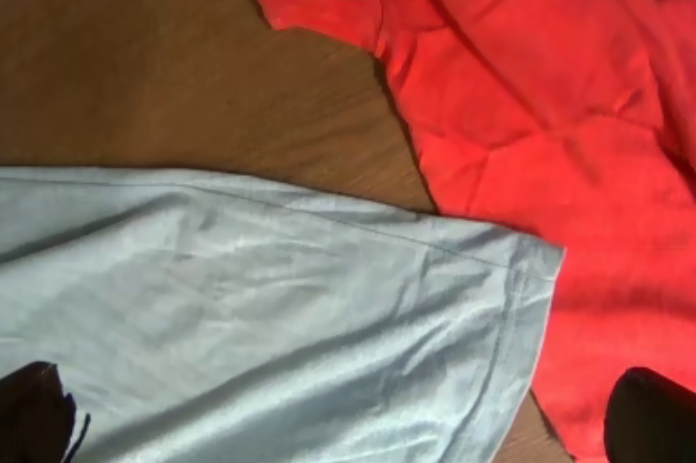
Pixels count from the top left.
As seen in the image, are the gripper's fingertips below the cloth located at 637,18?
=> Yes.
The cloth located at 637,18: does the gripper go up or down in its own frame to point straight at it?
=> Shift up.
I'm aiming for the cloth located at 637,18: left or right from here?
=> Right, no doubt.
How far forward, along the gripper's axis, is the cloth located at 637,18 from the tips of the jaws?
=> Approximately 9 in.
